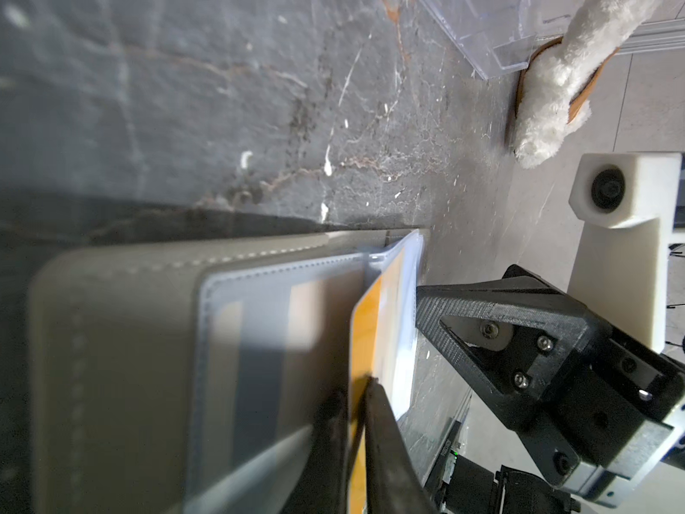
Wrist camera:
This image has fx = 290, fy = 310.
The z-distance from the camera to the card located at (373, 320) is 103 millimetres.
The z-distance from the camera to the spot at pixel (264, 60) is 61 millimetres.
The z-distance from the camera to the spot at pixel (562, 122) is 357 millimetres.
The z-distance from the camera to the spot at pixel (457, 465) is 389 millimetres.
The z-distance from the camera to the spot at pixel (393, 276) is 118 millimetres.
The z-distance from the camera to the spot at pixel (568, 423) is 128 millimetres.
